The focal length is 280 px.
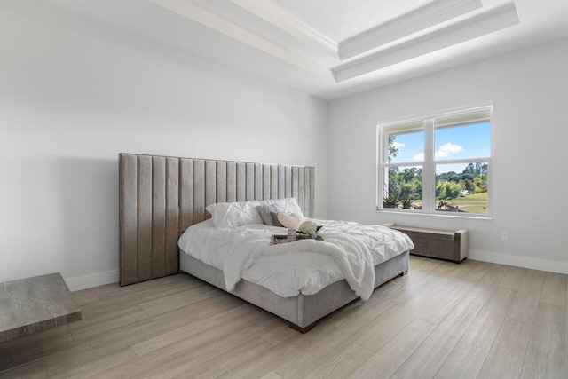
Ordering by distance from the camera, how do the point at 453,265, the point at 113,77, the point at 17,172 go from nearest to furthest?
the point at 17,172 < the point at 113,77 < the point at 453,265

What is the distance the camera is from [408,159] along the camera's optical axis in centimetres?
493

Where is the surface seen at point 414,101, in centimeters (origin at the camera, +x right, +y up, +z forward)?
(217, 147, 468)

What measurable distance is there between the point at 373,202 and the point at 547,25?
10.5ft

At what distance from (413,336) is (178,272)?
269cm

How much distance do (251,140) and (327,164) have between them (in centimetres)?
203

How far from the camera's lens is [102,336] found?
2061 mm

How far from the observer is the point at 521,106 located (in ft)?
12.2

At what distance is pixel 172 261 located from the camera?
3439 mm

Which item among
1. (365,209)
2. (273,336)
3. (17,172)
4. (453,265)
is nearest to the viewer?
(273,336)

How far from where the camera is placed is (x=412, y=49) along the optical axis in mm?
3865

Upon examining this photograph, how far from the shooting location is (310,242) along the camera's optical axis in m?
2.29

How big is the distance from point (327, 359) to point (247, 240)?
47.2 inches

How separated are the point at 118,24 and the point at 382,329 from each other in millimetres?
3979

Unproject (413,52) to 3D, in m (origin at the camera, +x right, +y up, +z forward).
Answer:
(1.78, 1.88, 3.86)

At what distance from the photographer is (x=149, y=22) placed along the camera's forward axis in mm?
3025

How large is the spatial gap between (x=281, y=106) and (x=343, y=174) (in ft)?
6.03

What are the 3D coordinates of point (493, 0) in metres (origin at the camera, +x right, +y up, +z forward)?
(2.15, 1.95, 2.88)

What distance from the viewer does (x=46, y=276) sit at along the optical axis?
8.13 ft

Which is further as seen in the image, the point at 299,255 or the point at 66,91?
the point at 66,91

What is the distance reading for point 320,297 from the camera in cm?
218

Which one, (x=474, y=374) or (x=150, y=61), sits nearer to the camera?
(x=474, y=374)

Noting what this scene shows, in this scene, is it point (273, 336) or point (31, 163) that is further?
point (31, 163)
